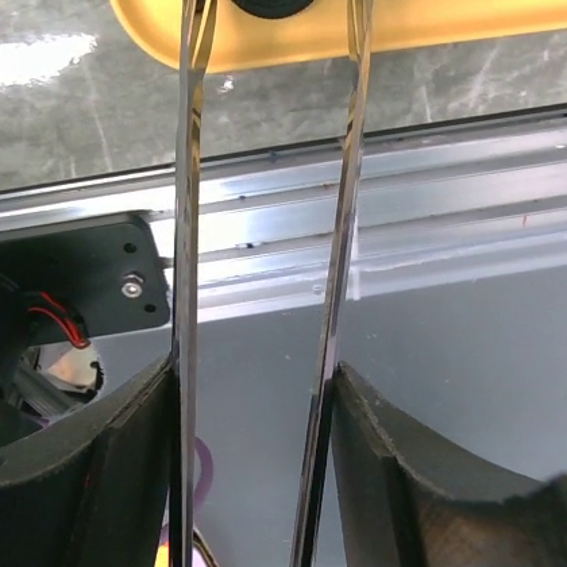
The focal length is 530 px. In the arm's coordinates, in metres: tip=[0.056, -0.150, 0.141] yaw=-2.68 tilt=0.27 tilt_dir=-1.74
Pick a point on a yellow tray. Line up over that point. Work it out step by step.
Yellow tray: at (417, 11)
Going straight down, the gripper lands at: (222, 169)
Error right in the picture: about 0.085 m
Error up in the picture: about 0.068 m
Picture right, in the arm's axes = (cos(yaw), sin(yaw)) = (cos(-2.68), sin(-2.68)) = (-0.895, -0.445)
Picture up, in the arm's axes = (-sin(yaw), cos(yaw)) = (0.445, -0.895)
Move = error right * picture right + error up * picture up = 0.085 * (-0.895, -0.445) + 0.068 * (0.445, -0.895) = (-0.046, -0.099) m
Goal = tip + move = (0.056, -0.150) + (-0.046, -0.099) = (0.010, -0.249) m
Length of the move = sqrt((-0.046)^2 + (-0.099)^2) = 0.109 m
Lined up already (within 0.02 m)? 0.109 >= 0.02, so no
